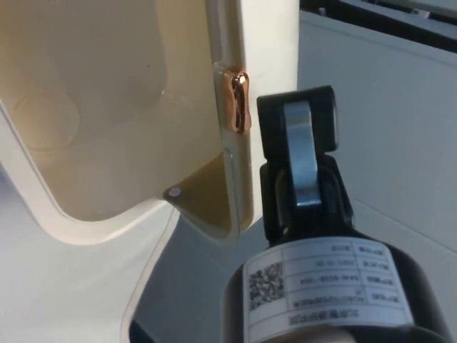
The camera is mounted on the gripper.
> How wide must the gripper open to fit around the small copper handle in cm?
1.3 cm
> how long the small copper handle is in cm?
4.2 cm
